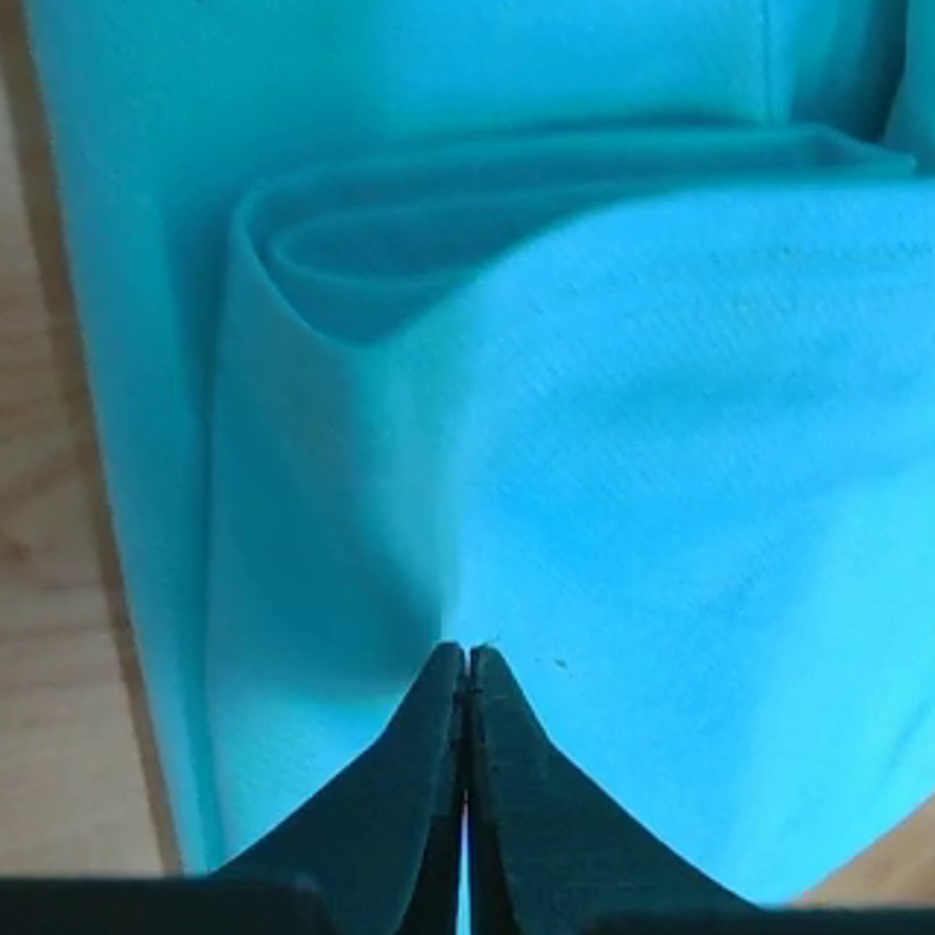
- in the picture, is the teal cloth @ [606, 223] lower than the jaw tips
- No.
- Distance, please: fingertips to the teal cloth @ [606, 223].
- My estimate: 6.0cm.
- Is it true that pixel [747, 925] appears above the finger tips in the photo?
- No.
